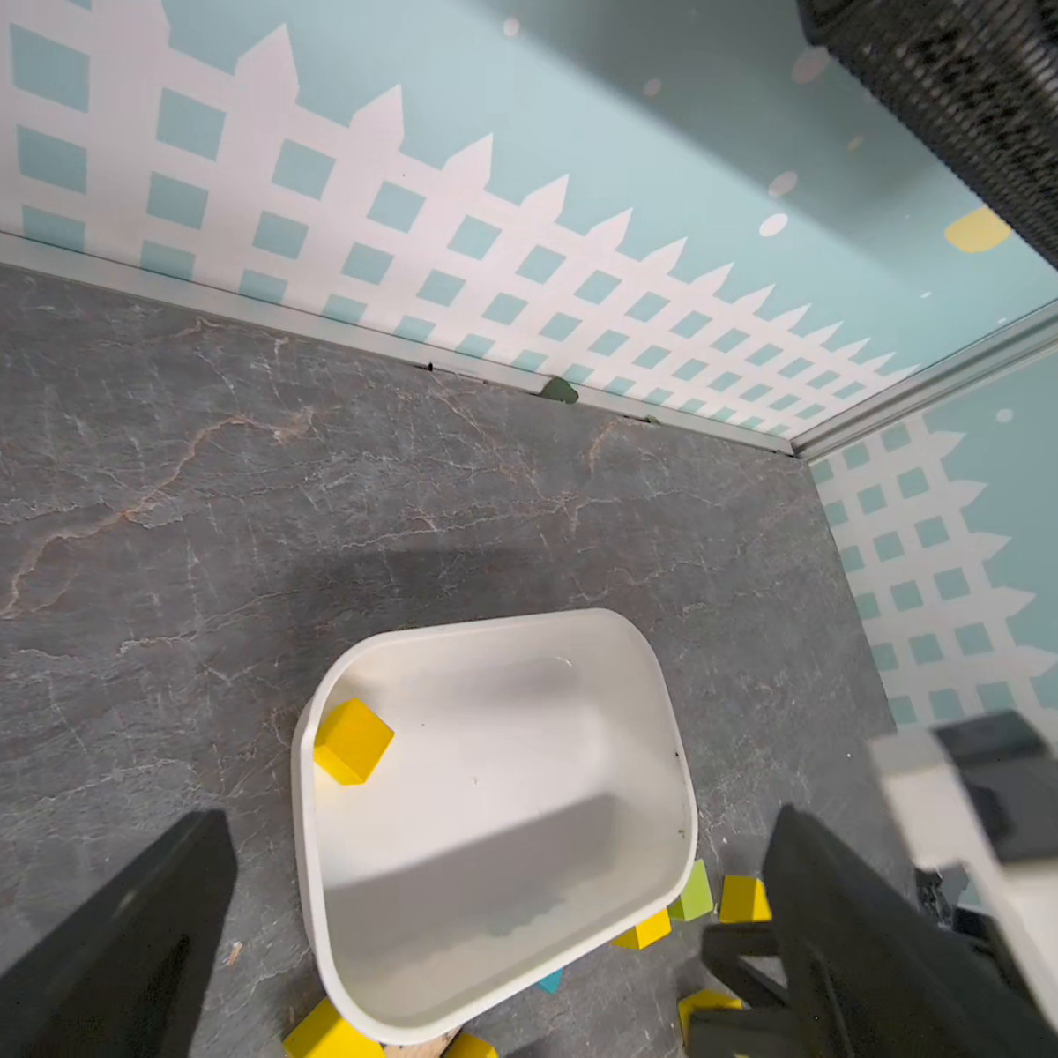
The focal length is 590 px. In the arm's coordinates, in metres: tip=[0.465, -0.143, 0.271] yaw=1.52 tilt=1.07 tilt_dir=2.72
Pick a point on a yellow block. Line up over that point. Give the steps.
Yellow block: at (353, 736)
Going straight down, the gripper lands at: (199, 850)
Offset right in the picture ≈ 0.059 m
Offset up in the picture ≈ 0.049 m
Picture right, in the arm's axes = (cos(yaw), sin(yaw)) = (cos(1.52), sin(1.52)) = (0.051, 0.999)
Picture up, in the arm's axes = (-sin(yaw), cos(yaw)) = (-0.999, 0.051)
Move = offset right · picture right + offset up · picture up = 0.059 · (0.051, 0.999) + 0.049 · (-0.999, 0.051) = (-0.046, 0.061) m
Goal = tip + move = (0.465, -0.143) + (-0.046, 0.061) = (0.419, -0.082) m
Distance to move = √((-0.046)² + 0.061²) = 0.076 m
Already lined up (within 0.02 m)? 0.076 ≥ 0.02, so no
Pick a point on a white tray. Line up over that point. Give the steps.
White tray: at (512, 839)
Going straight down, the gripper lands at: (199, 850)
Offset right in the picture ≈ 0.178 m
Offset up in the picture ≈ 0.006 m
Picture right, in the arm's axes = (cos(yaw), sin(yaw)) = (cos(1.52), sin(1.52)) = (0.051, 0.999)
Picture up, in the arm's axes = (-sin(yaw), cos(yaw)) = (-0.999, 0.051)
Move = offset right · picture right + offset up · picture up = 0.178 · (0.051, 0.999) + 0.006 · (-0.999, 0.051) = (0.003, 0.178) m
Goal = tip + move = (0.465, -0.143) + (0.003, 0.178) = (0.468, 0.035) m
Distance to move = √(0.003² + 0.178²) = 0.178 m
Already lined up (within 0.02 m)? 0.178 ≥ 0.02, so no
